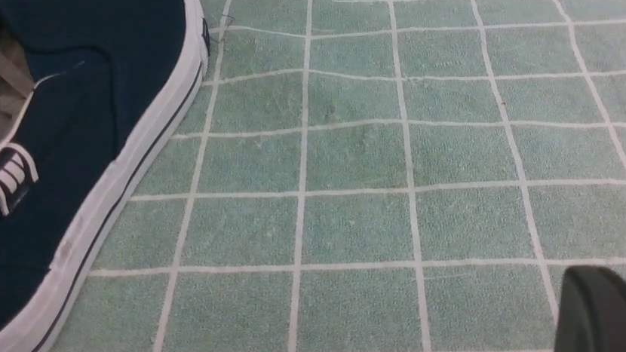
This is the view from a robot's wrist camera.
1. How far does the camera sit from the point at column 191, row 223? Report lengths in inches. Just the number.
11.4
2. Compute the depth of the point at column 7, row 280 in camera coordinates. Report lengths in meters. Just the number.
0.227
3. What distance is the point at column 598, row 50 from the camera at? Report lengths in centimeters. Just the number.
34.9
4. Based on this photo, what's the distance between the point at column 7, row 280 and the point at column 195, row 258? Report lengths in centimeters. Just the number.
7.2
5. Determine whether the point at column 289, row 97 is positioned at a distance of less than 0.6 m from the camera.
Yes.
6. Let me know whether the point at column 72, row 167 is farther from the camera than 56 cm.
No.
